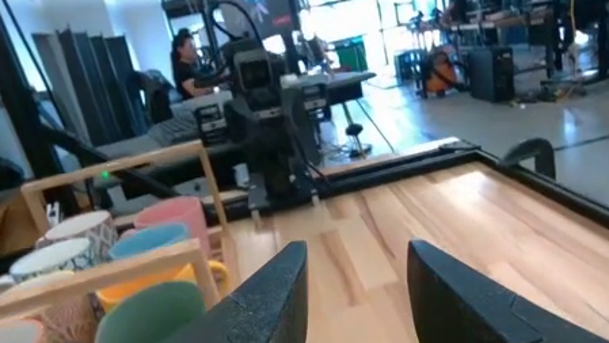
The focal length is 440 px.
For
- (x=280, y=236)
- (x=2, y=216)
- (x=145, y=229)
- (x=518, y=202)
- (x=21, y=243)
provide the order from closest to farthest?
1. (x=145, y=229)
2. (x=518, y=202)
3. (x=280, y=236)
4. (x=21, y=243)
5. (x=2, y=216)

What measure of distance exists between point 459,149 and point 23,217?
1097 mm

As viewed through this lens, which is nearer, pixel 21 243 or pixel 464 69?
pixel 21 243

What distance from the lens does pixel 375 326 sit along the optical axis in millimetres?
431

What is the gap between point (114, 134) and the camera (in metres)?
3.733

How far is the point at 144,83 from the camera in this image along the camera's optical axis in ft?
12.546

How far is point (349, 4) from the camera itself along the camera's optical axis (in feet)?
16.215

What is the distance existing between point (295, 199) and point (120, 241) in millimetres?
319

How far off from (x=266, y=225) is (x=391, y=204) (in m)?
0.207

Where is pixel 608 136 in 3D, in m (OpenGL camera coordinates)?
(2.250, 0.261, -3.174)

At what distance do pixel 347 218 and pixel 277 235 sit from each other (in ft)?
0.369

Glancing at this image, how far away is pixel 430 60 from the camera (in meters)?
5.141

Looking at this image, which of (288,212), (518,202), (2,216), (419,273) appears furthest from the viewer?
(2,216)

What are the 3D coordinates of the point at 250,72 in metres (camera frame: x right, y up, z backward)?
(-0.074, 0.135, -0.614)

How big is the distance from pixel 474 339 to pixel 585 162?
3309 millimetres

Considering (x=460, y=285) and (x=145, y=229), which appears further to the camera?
(x=145, y=229)

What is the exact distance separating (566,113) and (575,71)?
1.030 metres

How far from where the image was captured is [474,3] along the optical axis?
4914mm

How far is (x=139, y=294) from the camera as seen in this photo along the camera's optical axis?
38.1 cm

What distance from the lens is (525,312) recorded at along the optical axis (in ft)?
0.221

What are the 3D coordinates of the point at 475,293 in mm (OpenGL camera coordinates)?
(30, -21, -75)

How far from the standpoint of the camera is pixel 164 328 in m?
0.382

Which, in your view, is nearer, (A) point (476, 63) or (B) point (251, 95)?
(B) point (251, 95)
